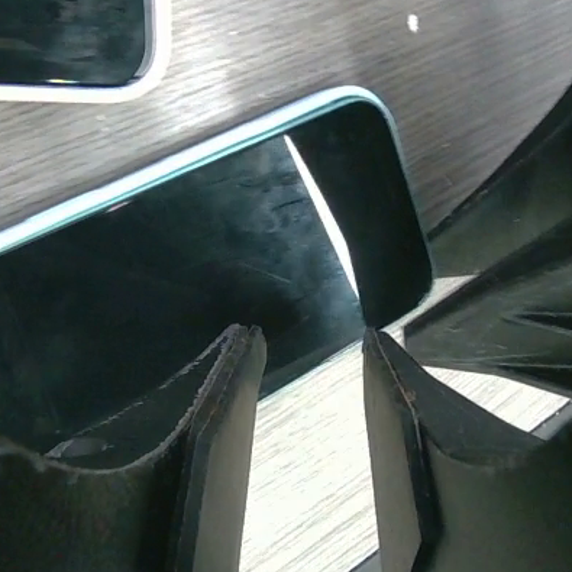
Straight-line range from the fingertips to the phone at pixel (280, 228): 37 mm.
